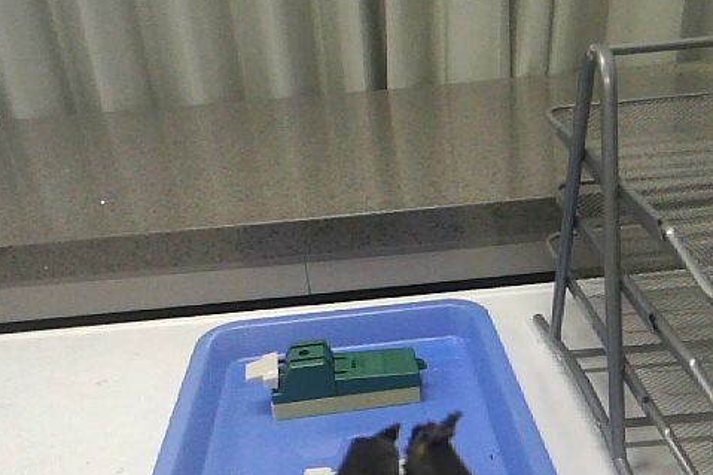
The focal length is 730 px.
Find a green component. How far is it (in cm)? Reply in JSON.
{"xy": [377, 377], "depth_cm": 57.4}
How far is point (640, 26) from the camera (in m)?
1.250
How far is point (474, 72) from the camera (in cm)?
124.4
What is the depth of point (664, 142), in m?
0.615
